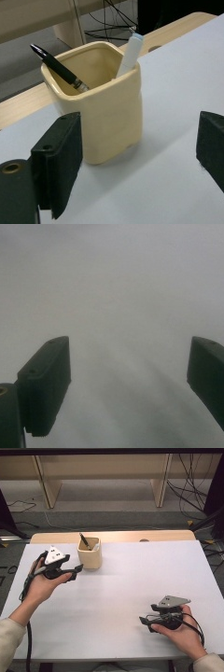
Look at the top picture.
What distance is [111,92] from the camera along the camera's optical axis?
0.183 m

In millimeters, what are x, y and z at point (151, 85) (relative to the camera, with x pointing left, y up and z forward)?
(-69, 45, 354)

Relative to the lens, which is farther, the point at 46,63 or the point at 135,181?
the point at 135,181

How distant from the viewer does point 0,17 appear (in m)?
1.314

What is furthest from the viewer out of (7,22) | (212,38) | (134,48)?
(7,22)

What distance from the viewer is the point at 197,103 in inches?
12.27

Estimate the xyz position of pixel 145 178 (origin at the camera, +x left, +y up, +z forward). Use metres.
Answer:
(-0.039, -0.076, 0.235)

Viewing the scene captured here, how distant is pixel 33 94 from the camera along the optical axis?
411mm

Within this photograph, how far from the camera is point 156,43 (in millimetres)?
492

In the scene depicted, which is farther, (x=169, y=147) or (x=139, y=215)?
(x=169, y=147)

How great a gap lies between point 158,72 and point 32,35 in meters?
2.234

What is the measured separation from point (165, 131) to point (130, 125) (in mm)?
76

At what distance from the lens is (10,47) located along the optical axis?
212.7 centimetres

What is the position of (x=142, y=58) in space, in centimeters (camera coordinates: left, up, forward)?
(-6.1, 10.6, 41.4)

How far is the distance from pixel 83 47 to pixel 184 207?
0.660ft

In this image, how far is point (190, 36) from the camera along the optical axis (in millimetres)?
452

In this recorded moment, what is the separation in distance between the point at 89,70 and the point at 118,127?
82 millimetres

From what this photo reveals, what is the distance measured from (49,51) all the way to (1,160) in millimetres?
1851

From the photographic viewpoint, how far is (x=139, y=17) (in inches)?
56.09

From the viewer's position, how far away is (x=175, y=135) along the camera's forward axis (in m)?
0.275

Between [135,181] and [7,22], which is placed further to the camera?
[7,22]

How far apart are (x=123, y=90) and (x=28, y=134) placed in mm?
184

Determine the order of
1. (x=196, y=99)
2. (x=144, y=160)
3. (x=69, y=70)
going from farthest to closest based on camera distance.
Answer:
(x=196, y=99) → (x=144, y=160) → (x=69, y=70)
